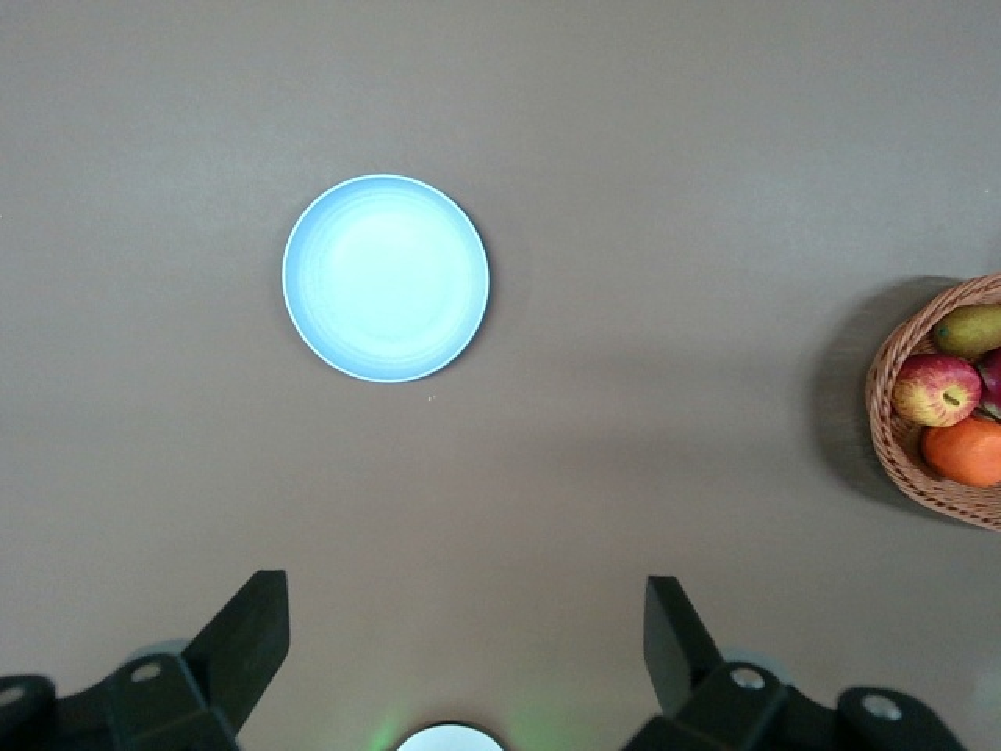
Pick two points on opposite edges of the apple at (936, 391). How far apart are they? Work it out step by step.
Physical size ≈ 6.9 cm
Edges: (936, 354), (936, 426)
Size in pixels = 426 - 354 = 72 px
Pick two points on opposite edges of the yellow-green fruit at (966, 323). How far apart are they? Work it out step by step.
Physical size ≈ 5.0 cm
Edges: (966, 305), (966, 357)
Size in pixels = 357 - 305 = 52 px
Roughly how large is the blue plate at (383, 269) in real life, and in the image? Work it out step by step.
Physical size ≈ 19.7 cm
Edges: (386, 176), (386, 382)
Size in pixels = 382 - 176 = 206 px
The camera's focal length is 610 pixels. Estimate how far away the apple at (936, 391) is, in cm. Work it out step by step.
Depth = focal length * physical size / size in pixels = 610 * 6.9 / 72 = 58.5 cm
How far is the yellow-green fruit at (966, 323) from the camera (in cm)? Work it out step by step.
Depth = focal length * physical size / size in pixels = 610 * 5.0 / 52 = 58.7 cm
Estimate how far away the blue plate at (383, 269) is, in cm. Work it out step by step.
Depth = focal length * physical size / size in pixels = 610 * 19.7 / 206 = 58.3 cm
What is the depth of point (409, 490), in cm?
64.6
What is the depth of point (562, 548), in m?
0.664
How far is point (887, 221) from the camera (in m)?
0.610
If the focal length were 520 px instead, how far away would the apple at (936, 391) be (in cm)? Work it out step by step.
Depth = focal length * physical size / size in pixels = 520 * 6.9 / 72 = 49.8 cm
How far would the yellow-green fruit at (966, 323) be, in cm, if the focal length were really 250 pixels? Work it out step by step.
Depth = focal length * physical size / size in pixels = 250 * 5.0 / 52 = 24.0 cm
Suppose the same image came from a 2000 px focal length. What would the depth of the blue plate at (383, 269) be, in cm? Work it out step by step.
Depth = focal length * physical size / size in pixels = 2000 * 19.7 / 206 = 191.3 cm
